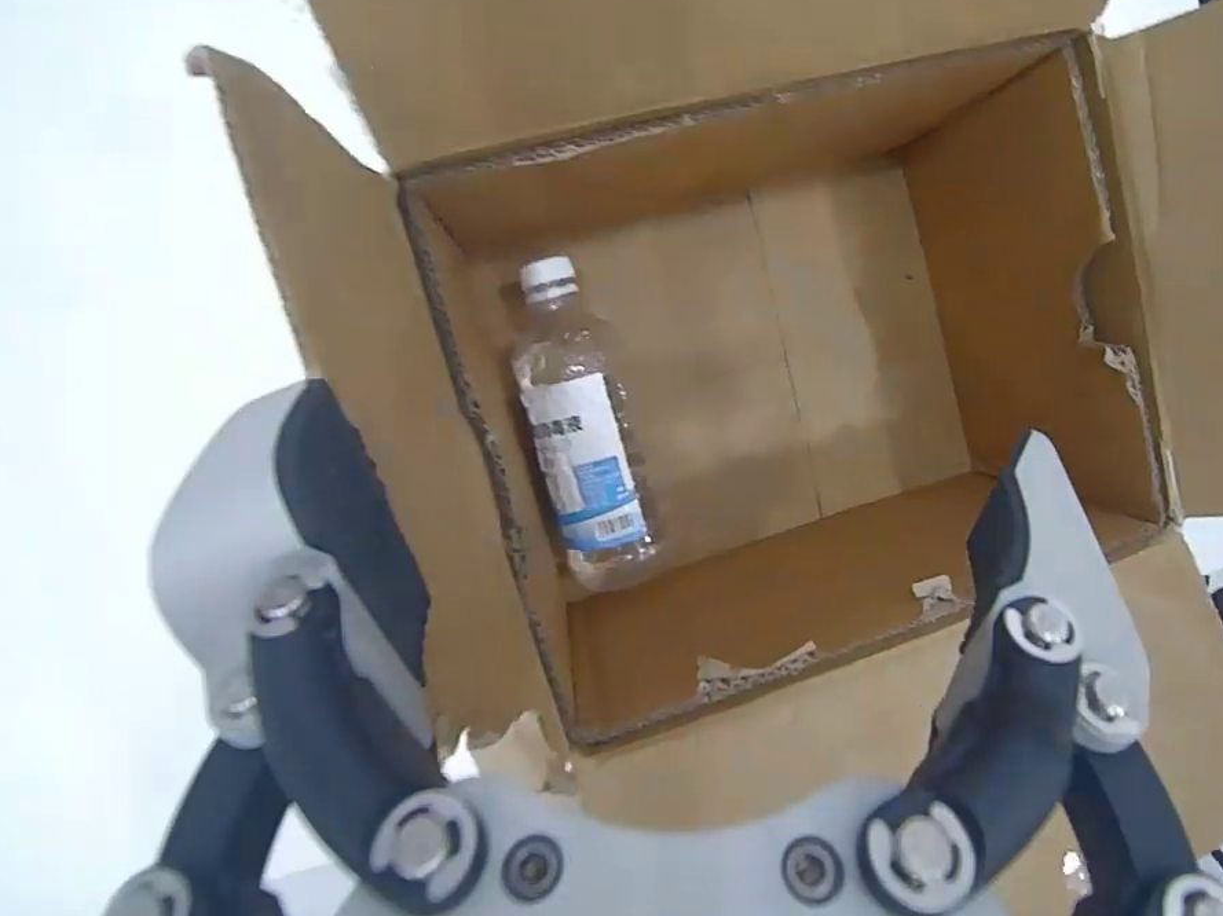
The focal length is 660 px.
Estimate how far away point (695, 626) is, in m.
0.334
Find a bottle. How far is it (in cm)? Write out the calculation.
Position in the image: (564, 361)
Edge pixels: (545, 257), (611, 588)
Size in the image = √((611 − 545)² + (588 − 257)²) = 338 px
True size ≈ 19.1 cm
Distance = focal length × true size / size in the image = 660 × 19.1 / 338 = 37.3 cm
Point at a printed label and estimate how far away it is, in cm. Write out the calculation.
Position in the image: (582, 457)
Edge pixels: (561, 382), (607, 547)
Size in the image = √((607 − 561)² + (547 − 382)²) = 171 px
True size ≈ 9.1 cm
Distance = focal length × true size / size in the image = 660 × 9.1 / 171 = 35.1 cm
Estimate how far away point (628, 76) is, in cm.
23.9
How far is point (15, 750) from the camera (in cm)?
36.0
